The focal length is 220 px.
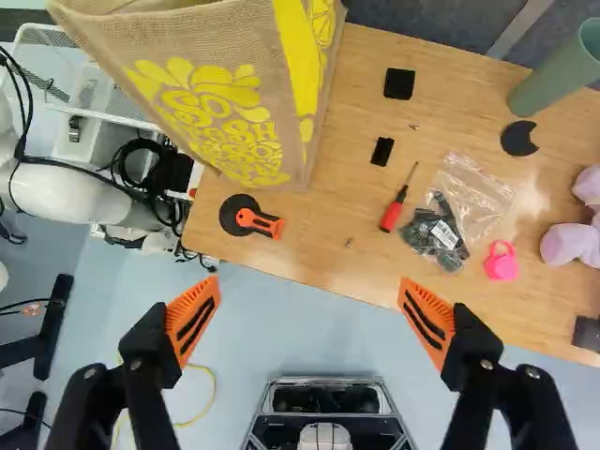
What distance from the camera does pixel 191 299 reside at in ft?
0.477

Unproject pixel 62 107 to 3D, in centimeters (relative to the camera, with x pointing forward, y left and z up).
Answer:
(47.7, 55.0, 28.3)

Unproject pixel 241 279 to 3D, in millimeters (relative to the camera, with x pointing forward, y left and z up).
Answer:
(1127, 338, -229)

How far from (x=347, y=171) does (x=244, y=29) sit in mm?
336

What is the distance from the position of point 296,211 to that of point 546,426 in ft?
1.418

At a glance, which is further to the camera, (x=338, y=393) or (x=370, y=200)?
(x=338, y=393)

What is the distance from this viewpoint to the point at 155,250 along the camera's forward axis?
719 millimetres

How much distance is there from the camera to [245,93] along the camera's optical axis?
0.753ft

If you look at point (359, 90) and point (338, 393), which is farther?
point (338, 393)

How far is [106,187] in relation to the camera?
48.4 cm

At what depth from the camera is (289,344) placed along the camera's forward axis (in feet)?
3.608

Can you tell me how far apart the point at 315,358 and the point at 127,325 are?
3.183 ft

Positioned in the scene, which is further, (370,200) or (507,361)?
(507,361)

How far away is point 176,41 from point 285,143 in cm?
15.7

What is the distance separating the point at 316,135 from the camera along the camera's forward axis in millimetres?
456

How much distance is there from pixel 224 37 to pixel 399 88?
43.2cm

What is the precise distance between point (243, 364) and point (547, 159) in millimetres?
1312

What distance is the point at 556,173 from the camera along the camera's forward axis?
0.457 meters

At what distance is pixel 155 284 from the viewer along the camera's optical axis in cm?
113.9

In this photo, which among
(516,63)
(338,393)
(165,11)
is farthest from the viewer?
(338,393)

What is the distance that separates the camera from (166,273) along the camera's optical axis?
1.141m

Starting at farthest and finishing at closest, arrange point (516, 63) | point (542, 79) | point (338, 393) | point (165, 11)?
point (338, 393) > point (516, 63) > point (542, 79) > point (165, 11)

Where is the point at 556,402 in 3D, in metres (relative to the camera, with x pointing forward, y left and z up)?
(0.085, -0.100, -0.068)
